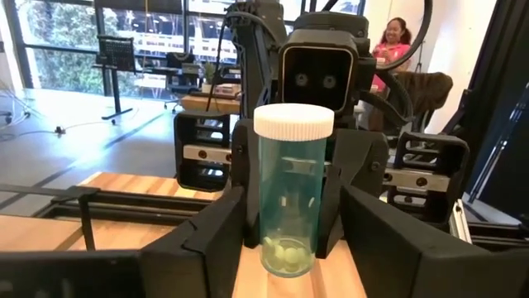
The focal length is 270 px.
distance, fingertips to the white cap at 293,122: 0.039 metres
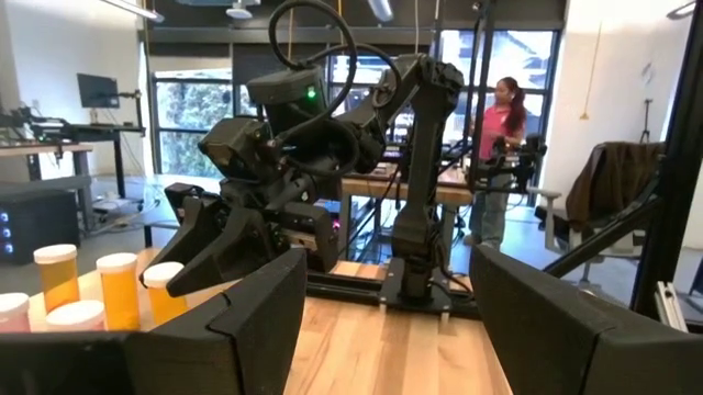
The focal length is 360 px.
distance, fingertips to the white cap at 162,272: 0.216 metres
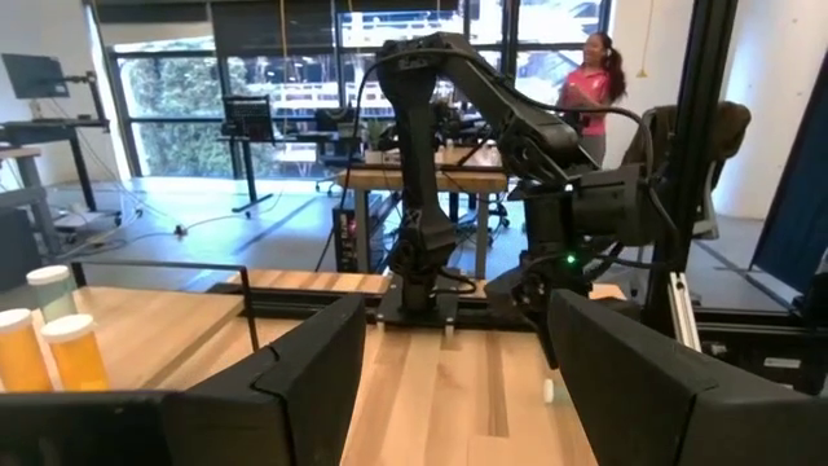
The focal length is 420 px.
distance, fingertips to the small orange bottle at 67,332: 0.291 metres
